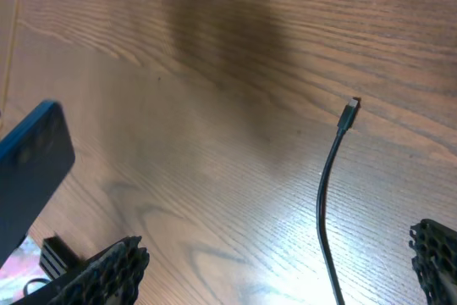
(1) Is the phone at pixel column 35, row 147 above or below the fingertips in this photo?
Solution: In the photo, the phone at pixel column 35, row 147 is above the fingertips.
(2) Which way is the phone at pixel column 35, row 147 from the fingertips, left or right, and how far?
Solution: 6.3 inches to the left, more or less.
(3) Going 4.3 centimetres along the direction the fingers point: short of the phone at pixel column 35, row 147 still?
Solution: Yes
